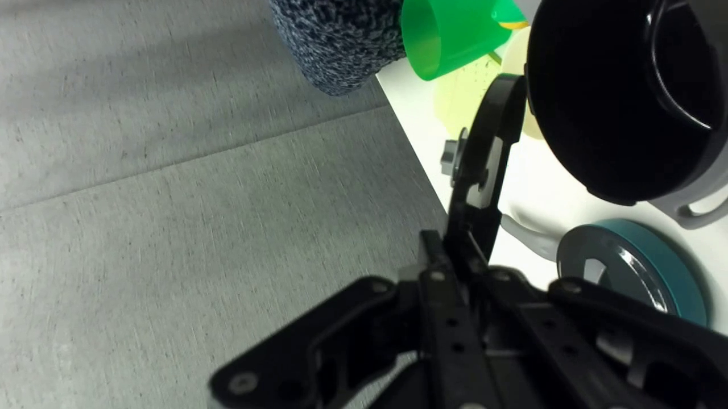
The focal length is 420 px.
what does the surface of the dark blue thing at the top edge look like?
It has a mottled, fuzzy-looking texture with lighter flecks.
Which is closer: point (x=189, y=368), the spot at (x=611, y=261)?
spot at (x=611, y=261)
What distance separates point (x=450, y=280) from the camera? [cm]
12.5
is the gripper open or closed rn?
Looks closed or nearly closed
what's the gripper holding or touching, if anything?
It doesn't clearly have hold of anything, though its tip is right by the dark round container.
